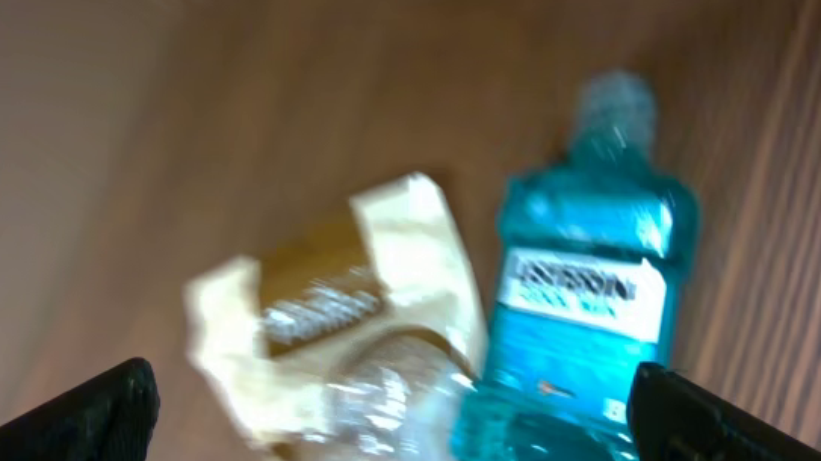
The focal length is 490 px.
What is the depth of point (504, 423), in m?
0.199
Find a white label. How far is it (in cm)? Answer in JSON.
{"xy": [601, 293], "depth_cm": 18.7}
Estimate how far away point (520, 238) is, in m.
0.212
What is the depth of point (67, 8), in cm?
43.0
